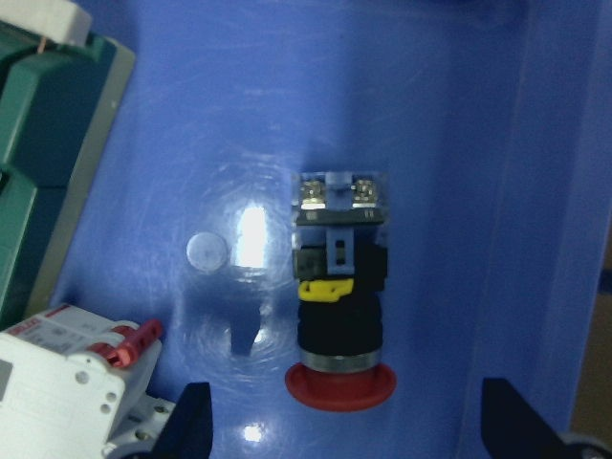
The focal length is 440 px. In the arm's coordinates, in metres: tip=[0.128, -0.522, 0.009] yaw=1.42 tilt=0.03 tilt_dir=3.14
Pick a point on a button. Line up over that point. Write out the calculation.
Button: pixel (340, 307)
Spot straight below the gripper: (342, 390)
Error right in the image ≈ -0.001 m
Error up in the image ≈ 0.034 m
Image right, in the arm's axes = (cos(yaw), sin(yaw)) = (cos(1.42), sin(1.42)) = (0.150, 0.989)
Image up, in the arm's axes = (-sin(yaw), cos(yaw)) = (-0.989, 0.150)
Move = error right × image right + error up × image up = -0.001 × (0.150, 0.989) + 0.034 × (-0.989, 0.150) = (-0.034, 0.004) m
New position = tip + move = (0.128, -0.522) + (-0.034, 0.004) = (0.094, -0.518) m
Distance to move = √((-0.034)² + 0.004²) = 0.034 m
Lined up already (within 0.02 m)? 0.034 ≥ 0.02, so no
